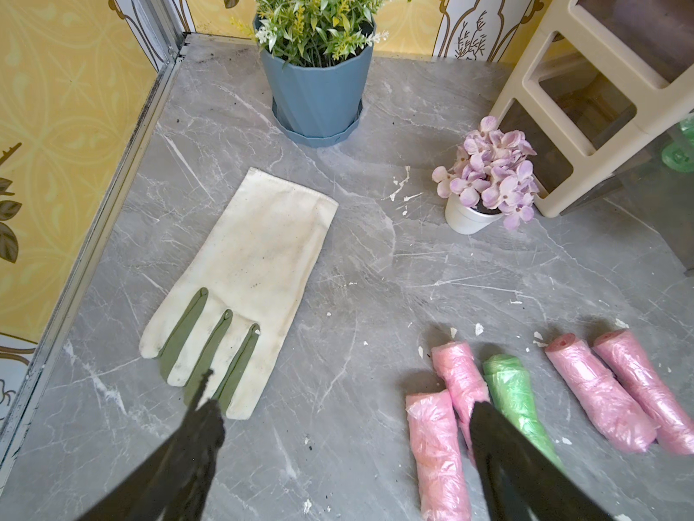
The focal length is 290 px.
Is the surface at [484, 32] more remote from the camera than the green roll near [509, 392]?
Yes.
